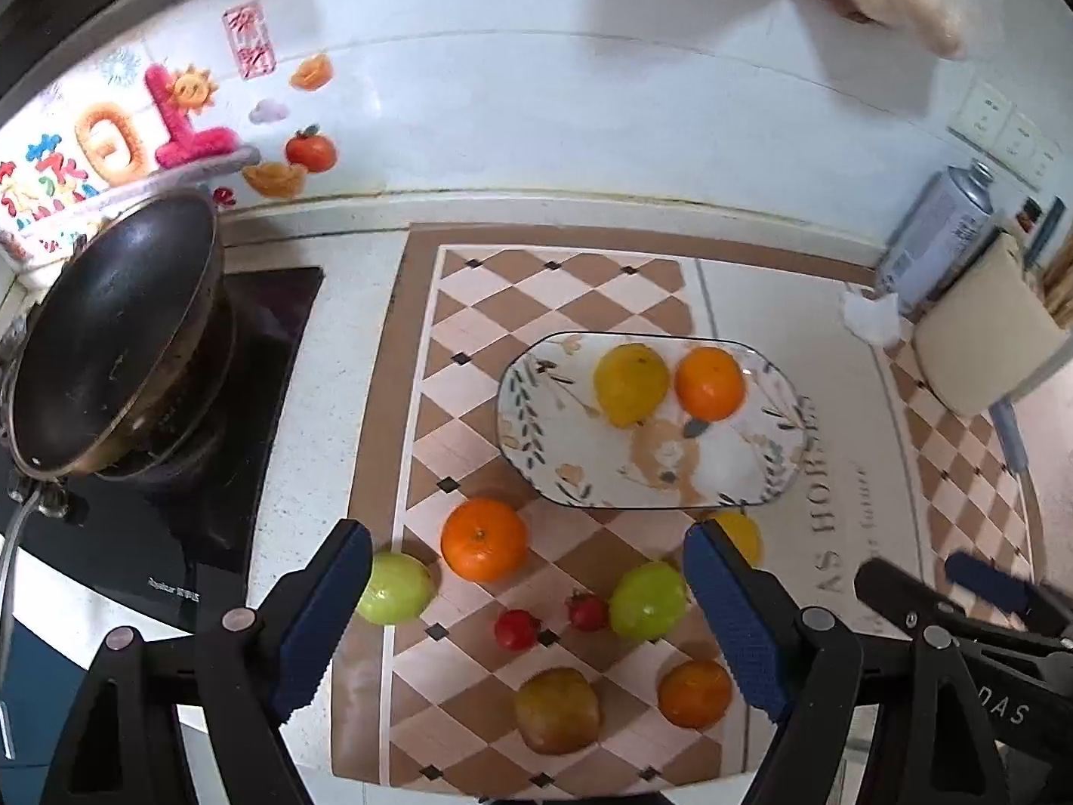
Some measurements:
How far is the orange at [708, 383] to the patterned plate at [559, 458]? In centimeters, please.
About 13.6 cm.
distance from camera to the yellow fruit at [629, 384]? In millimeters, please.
About 350 mm.
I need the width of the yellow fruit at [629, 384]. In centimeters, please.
About 6.5 cm.
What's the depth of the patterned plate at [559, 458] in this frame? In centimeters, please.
About 37.2 cm.
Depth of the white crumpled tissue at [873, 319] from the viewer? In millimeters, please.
About 446 mm.
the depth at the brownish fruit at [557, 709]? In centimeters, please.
About 24.6 cm.
